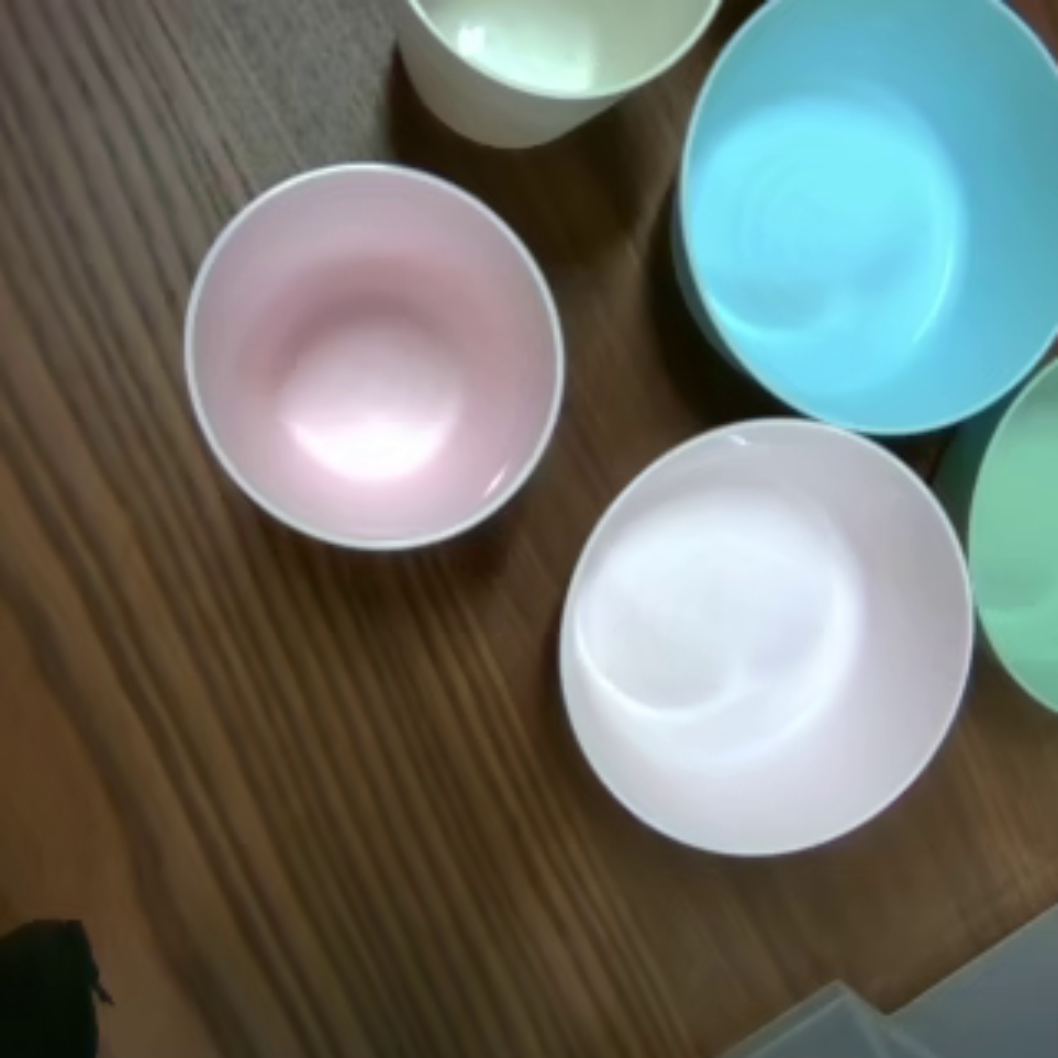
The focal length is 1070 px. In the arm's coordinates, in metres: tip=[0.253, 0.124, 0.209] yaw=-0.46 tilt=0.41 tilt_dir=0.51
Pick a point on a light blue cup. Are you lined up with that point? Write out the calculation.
Light blue cup: pixel (888, 192)
Going straight down, the gripper lands at: (427, 620)
Gap right in the image ≈ 0.139 m
Gap up in the image ≈ 0.128 m
Image right, in the arm's axes = (cos(yaw), sin(yaw)) = (cos(-0.46), sin(-0.46)) = (0.896, -0.444)
Image up, in the arm's axes = (-sin(yaw), cos(yaw)) = (0.444, 0.896)
Move = gap right * image right + gap up * image up = 0.139 * (0.896, -0.444) + 0.128 * (0.444, 0.896) = (0.181, 0.053) m
New position = tip + move = (0.253, 0.124) + (0.181, 0.053) = (0.434, 0.177) m
Length of the move = sqrt(0.181^2 + 0.053^2) = 0.189 m
Lined up (within 0.02 m)? 0.189 >= 0.02, so no
